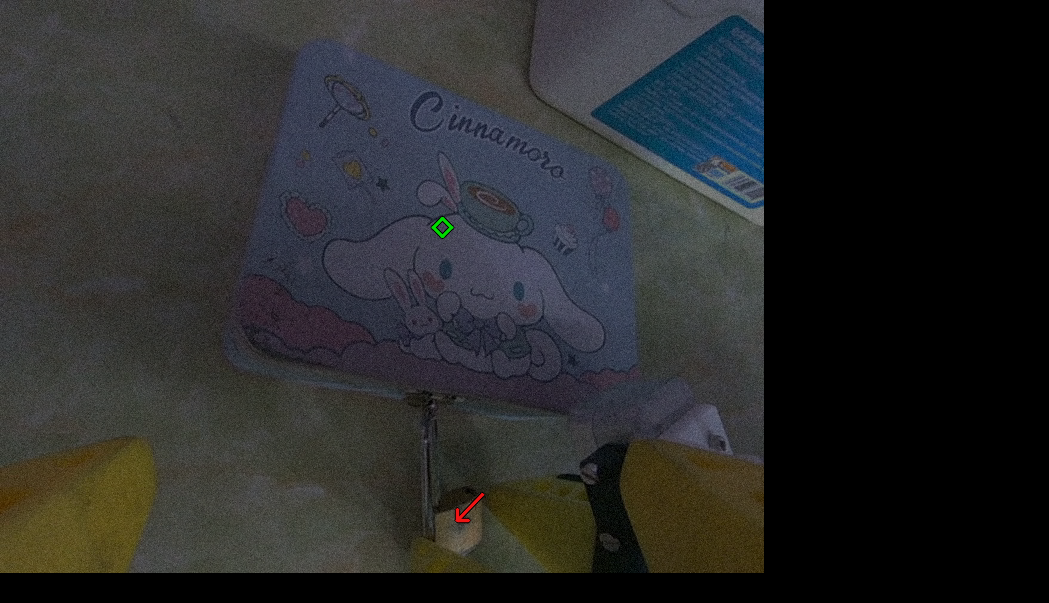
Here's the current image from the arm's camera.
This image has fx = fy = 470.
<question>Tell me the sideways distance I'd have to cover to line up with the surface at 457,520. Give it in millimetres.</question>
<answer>right: 33 mm</answer>
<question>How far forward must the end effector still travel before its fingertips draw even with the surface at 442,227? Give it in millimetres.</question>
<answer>around 104 mm</answer>
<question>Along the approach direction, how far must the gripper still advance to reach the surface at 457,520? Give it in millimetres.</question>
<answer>around 69 mm</answer>
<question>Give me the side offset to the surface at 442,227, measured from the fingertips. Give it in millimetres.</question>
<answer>right: 21 mm</answer>
